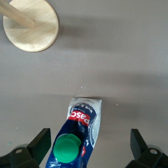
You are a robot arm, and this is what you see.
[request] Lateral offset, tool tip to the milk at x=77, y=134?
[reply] 0.016 m to the left
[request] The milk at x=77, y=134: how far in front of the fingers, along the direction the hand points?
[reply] 0.007 m
